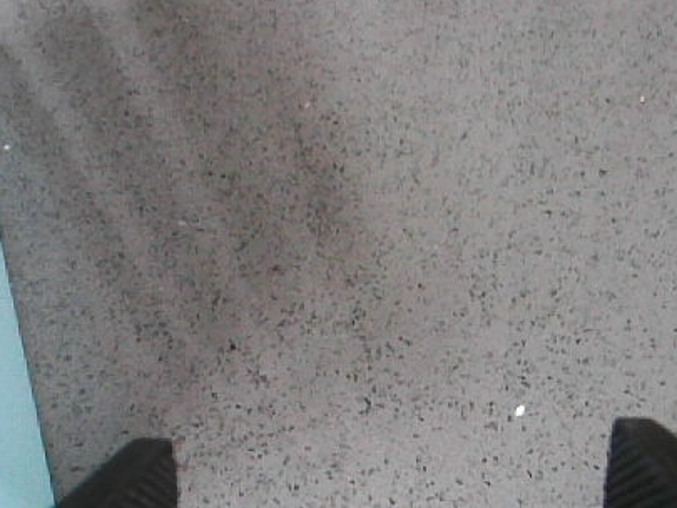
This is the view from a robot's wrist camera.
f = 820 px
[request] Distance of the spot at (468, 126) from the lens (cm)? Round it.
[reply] The distance from the camera to the spot at (468, 126) is 41 cm.
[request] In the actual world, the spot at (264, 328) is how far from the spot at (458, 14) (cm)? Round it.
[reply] Straight-line distance, the spot at (264, 328) to the spot at (458, 14): 22 cm.
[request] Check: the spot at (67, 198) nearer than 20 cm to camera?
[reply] no
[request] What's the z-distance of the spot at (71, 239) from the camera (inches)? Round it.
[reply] Relative to the camera, the spot at (71, 239) sits at a depth of 16 in.
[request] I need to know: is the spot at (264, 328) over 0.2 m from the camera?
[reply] yes
